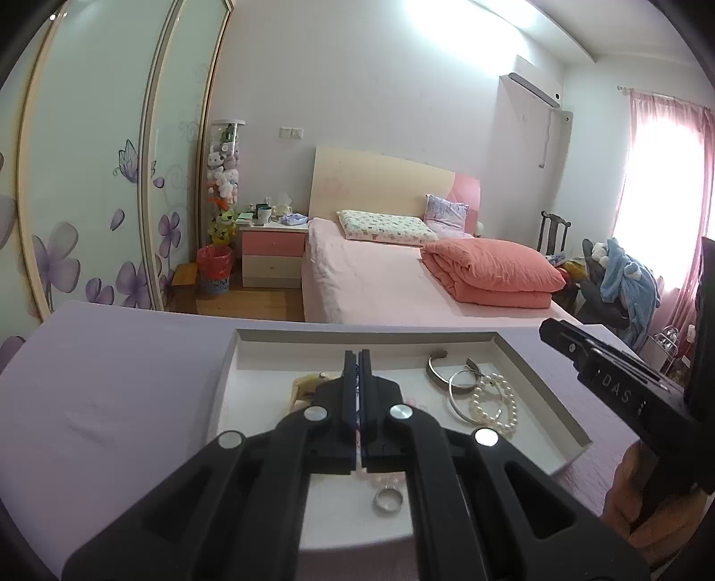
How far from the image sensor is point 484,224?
96.72 inches

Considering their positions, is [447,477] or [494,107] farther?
[494,107]

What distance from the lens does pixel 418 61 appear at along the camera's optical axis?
163.7cm

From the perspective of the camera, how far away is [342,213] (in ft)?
6.25

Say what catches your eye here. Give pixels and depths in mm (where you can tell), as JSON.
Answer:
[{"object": "nightstand", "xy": [273, 255], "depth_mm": 1799}, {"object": "silver bangle", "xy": [450, 391]}, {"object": "open silver cuff", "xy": [436, 369], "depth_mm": 299}, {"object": "white tray", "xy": [313, 337], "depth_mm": 281}, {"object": "silver ring", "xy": [388, 498]}, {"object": "pink bed", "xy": [380, 277], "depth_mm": 1293}]

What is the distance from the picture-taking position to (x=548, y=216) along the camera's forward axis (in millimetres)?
2061

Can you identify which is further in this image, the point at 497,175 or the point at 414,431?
the point at 497,175

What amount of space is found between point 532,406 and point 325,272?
1101 millimetres

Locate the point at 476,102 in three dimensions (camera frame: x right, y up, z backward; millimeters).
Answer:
(1092, 1723, -1880)

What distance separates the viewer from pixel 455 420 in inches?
9.24

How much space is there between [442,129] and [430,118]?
143 millimetres

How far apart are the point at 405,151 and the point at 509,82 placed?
146.9cm

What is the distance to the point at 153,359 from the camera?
0.23m

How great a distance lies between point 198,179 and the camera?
1.66 m

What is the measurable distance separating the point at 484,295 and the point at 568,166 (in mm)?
2467

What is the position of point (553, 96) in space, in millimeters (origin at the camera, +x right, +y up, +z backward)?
(2084, 2068, -1767)

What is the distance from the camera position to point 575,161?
2020 mm

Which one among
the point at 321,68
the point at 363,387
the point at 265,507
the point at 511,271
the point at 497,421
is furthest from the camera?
the point at 321,68
